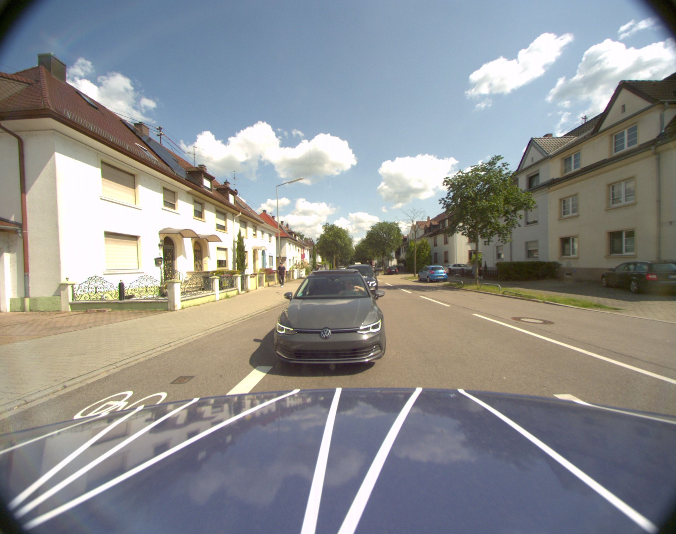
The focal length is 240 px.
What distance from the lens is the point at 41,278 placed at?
791cm

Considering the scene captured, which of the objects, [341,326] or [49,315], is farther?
[49,315]

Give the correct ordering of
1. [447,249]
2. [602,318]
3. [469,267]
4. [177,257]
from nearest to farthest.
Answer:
1. [602,318]
2. [177,257]
3. [469,267]
4. [447,249]

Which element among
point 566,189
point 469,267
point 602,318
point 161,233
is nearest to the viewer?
point 602,318

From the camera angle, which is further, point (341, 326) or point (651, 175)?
point (651, 175)

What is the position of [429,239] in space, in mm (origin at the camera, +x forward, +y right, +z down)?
(45990, 17503, -5786)

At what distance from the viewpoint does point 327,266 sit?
70.7 metres

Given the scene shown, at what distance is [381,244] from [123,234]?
41.1 m

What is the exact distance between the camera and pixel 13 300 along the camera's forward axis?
7.97 m

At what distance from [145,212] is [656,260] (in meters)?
26.1

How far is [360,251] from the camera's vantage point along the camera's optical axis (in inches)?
2536

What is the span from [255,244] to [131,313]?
17.9 metres

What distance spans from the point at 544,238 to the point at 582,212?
343cm

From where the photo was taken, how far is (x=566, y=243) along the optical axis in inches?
707

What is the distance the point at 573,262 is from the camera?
1713 centimetres

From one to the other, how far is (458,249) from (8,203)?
3996 centimetres

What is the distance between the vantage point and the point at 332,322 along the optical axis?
3611mm

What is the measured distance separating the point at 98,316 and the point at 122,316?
710 millimetres

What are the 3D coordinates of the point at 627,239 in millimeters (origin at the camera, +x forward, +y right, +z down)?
(14005, 16975, -1766)

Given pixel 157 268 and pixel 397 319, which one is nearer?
pixel 397 319

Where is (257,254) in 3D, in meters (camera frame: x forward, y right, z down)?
(26.00, -9.02, -1.67)

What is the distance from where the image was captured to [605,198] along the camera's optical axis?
48.9 ft

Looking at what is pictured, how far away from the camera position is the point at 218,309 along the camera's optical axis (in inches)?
353
